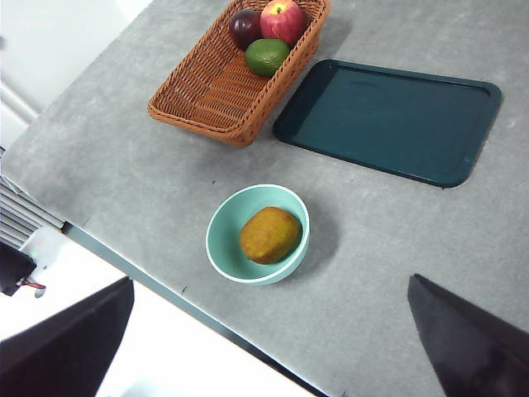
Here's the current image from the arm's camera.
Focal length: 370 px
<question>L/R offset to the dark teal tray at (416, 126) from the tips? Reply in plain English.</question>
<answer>Roughly 184 millimeters right.</answer>
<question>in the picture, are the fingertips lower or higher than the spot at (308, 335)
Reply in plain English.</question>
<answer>In the picture, the fingertips appear higher than the spot at (308, 335).</answer>
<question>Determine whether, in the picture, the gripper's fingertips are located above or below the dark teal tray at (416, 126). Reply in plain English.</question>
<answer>The gripper's fingertips appear below the dark teal tray at (416, 126) in the picture.</answer>
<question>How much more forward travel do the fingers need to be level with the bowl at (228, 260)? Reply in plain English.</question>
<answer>It's 266 millimeters.</answer>
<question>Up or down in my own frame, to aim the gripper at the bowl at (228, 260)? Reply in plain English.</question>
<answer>Move the gripper down.</answer>
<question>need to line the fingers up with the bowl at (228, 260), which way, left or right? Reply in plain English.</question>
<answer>Going by the photo, left.</answer>
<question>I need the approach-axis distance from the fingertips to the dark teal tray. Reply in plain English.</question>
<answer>Approx. 372 millimeters.</answer>
